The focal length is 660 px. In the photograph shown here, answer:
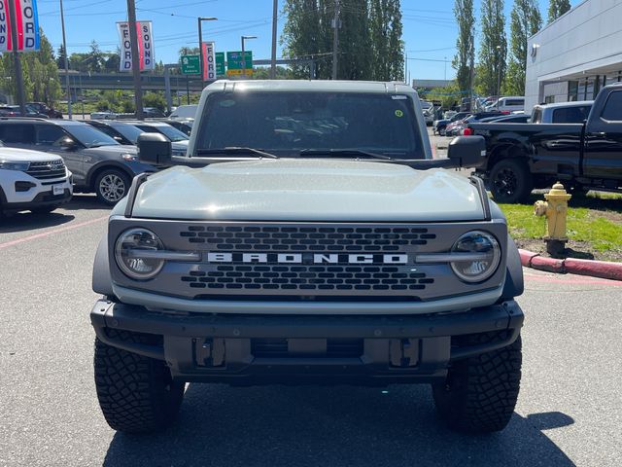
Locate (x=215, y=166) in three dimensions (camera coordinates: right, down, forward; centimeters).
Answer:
(-58, -40, 399)

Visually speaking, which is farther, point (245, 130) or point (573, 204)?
point (573, 204)

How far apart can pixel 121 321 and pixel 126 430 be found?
2.79 ft

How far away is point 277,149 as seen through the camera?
4469 millimetres

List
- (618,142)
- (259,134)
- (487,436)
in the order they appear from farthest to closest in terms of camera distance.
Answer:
(618,142) > (259,134) > (487,436)

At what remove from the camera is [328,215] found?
9.37 feet

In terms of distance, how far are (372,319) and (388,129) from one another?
204 cm

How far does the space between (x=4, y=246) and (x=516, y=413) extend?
767 centimetres

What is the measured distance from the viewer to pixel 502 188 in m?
12.2

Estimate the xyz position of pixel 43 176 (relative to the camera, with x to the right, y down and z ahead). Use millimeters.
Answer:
(-4497, -955, 11094)

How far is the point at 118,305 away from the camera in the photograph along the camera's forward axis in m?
3.00

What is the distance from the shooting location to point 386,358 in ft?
9.36

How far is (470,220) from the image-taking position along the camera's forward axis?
2947 mm

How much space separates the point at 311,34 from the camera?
49.8 meters

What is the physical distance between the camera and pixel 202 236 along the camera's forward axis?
2.84 metres

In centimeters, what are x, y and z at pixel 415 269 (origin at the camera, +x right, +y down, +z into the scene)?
(46, 15, 288)

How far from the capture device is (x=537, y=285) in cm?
697

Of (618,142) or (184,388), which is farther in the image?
(618,142)

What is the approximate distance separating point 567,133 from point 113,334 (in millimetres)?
9844

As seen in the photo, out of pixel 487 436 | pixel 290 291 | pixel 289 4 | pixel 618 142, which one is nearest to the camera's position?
pixel 290 291

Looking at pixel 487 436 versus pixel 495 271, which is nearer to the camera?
pixel 495 271

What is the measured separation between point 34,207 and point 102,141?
340cm

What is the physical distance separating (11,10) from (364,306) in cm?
2197
